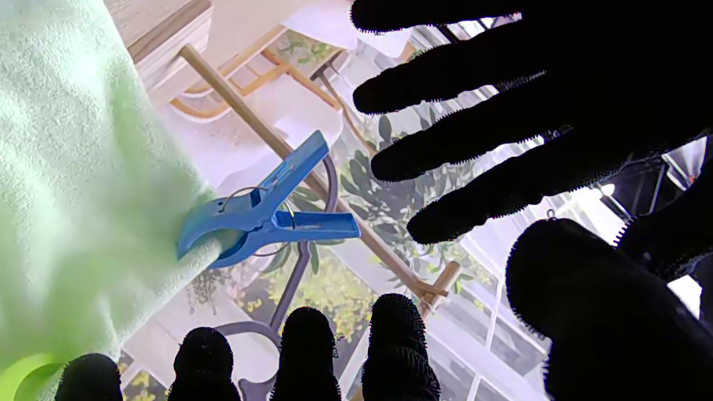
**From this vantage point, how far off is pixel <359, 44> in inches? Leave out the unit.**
31.6

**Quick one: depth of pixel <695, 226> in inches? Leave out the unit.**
5.5

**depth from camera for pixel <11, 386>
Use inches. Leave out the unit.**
9.3

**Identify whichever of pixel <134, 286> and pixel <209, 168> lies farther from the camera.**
pixel <209, 168>

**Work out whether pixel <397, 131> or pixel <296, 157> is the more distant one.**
pixel <397, 131>

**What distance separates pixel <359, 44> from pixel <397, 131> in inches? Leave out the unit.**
6.9

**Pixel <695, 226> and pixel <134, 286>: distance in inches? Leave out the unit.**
12.3

